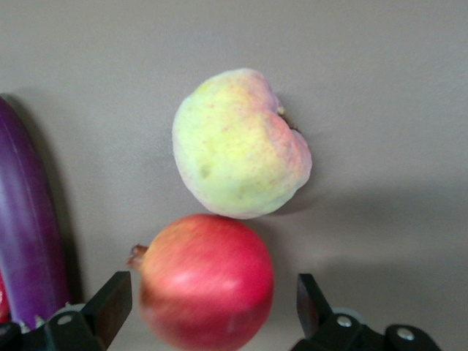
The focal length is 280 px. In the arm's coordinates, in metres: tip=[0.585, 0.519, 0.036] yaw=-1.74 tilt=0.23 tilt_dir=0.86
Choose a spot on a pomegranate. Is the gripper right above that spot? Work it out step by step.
Pomegranate: at (205, 270)
Spot straight below the gripper: (217, 279)
Error right in the picture ≈ 0.001 m
Error up in the picture ≈ 0.014 m
Picture right, in the arm's axes = (cos(yaw), sin(yaw)) = (cos(-1.74), sin(-1.74)) = (-0.168, -0.986)
Picture up, in the arm's axes = (-sin(yaw), cos(yaw)) = (0.986, -0.168)
Move = error right × picture right + error up × picture up = 0.001 × (-0.168, -0.986) + 0.014 × (0.986, -0.168) = (0.014, -0.003) m
New position = tip + move = (0.585, 0.519) + (0.014, -0.003) = (0.599, 0.516) m
Length of the move = √(0.014² + (-0.003)²) = 0.014 m
Lined up (within 0.02 m)? 0.014 < 0.02, so yes
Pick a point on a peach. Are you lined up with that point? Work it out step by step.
Peach: at (243, 161)
Spot straight below the gripper: (217, 279)
Error right in the picture ≈ 0.021 m
Error up in the picture ≈ 0.067 m
Picture right, in the arm's axes = (cos(yaw), sin(yaw)) = (cos(-1.74), sin(-1.74)) = (-0.168, -0.986)
Picture up, in the arm's axes = (-sin(yaw), cos(yaw)) = (0.986, -0.168)
Move = error right × picture right + error up × picture up = 0.021 × (-0.168, -0.986) + 0.067 × (0.986, -0.168) = (0.063, -0.032) m
New position = tip + move = (0.585, 0.519) + (0.063, -0.032) = (0.648, 0.487) m
Length of the move = √(0.063² + (-0.032)²) = 0.071 m
Lined up (within 0.02 m)? 0.071 ≥ 0.02, so no
